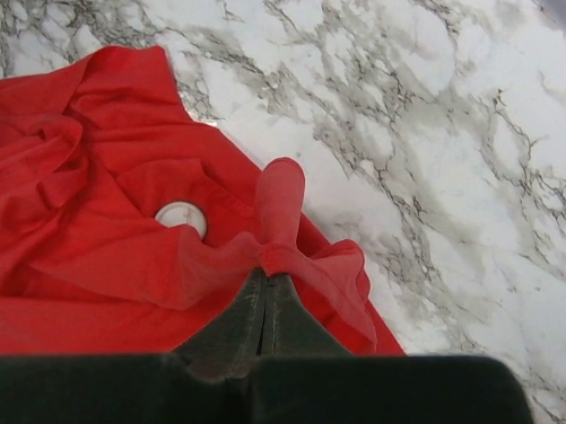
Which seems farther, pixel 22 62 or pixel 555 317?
pixel 22 62

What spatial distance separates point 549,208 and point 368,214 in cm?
15.2

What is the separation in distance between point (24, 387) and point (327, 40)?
398mm

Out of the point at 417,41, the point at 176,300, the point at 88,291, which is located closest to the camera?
the point at 176,300

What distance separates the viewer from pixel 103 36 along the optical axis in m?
0.401

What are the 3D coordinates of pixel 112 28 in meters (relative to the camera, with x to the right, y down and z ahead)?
(-0.153, -0.165, 0.401)

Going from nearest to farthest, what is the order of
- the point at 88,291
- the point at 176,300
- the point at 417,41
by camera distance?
1. the point at 176,300
2. the point at 88,291
3. the point at 417,41

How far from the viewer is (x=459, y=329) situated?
35.9cm

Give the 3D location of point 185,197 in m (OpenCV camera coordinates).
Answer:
(-0.078, -0.011, 0.358)

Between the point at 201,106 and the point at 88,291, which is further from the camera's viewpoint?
the point at 201,106

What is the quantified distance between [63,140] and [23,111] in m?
0.069

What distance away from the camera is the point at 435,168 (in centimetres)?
37.4

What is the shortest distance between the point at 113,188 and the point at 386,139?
0.757 feet

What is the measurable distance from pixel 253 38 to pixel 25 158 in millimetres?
212

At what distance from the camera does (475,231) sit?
367 mm

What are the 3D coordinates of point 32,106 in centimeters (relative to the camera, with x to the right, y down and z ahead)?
(-21.7, -9.1, 38.4)

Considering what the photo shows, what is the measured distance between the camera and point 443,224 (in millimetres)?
369

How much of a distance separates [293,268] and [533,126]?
321 millimetres

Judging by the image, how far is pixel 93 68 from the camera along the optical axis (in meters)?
0.382

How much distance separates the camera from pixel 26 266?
35.2cm

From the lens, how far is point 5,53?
40.3 cm

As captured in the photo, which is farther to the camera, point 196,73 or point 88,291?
point 196,73

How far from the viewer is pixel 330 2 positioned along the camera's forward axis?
394mm
